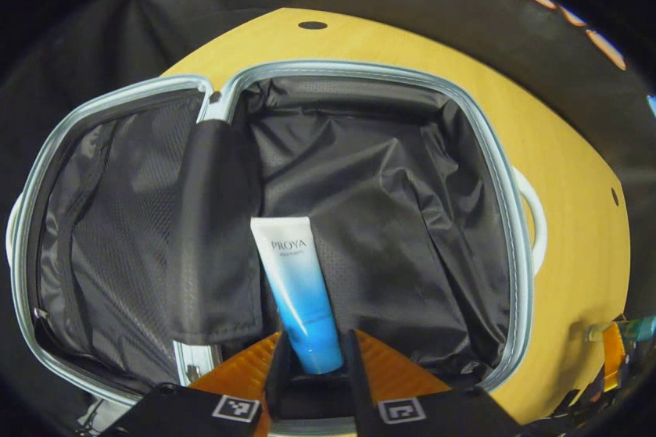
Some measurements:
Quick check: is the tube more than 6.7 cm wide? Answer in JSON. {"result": false}
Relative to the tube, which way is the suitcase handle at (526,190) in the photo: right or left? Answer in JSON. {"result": "right"}
